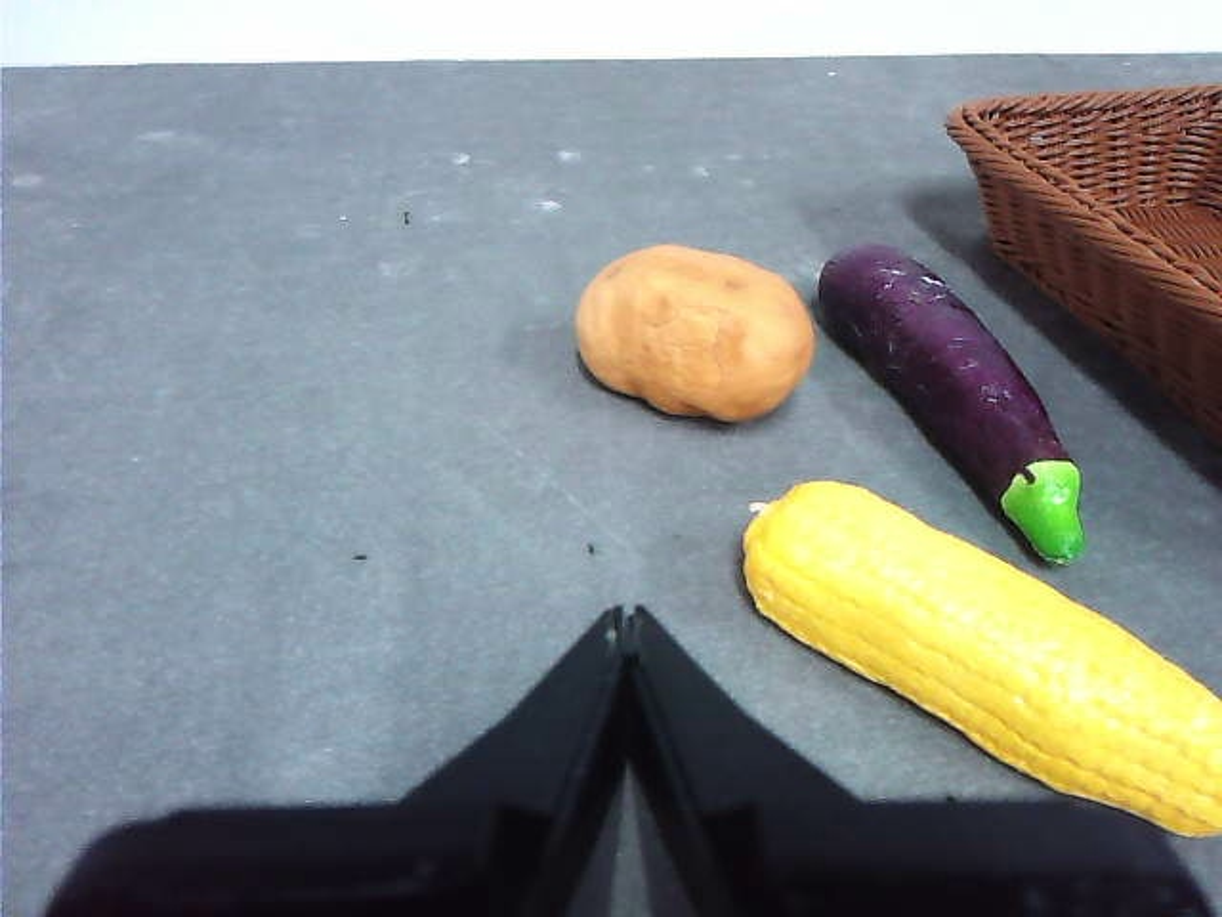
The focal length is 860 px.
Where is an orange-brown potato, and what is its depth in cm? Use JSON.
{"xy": [695, 333], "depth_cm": 30.0}
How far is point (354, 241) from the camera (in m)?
0.442
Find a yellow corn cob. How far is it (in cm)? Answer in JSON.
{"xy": [984, 640], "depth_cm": 21.0}
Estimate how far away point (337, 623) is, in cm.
25.4
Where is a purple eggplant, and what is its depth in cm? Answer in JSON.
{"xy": [949, 386], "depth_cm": 31.3}
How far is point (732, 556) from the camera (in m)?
0.280
